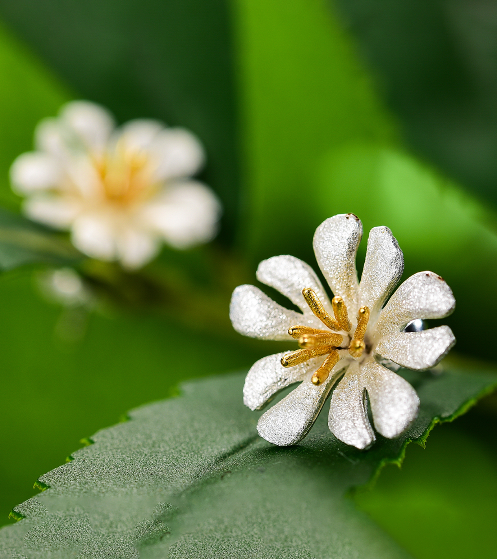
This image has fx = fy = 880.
measured depth of the textured silver petal at (340,255) = 6 cm
the gold stamen at (304,355) camera depth = 5 cm
estimated depth of the flower-shaped silver jewelry at (342,336) = 6 cm
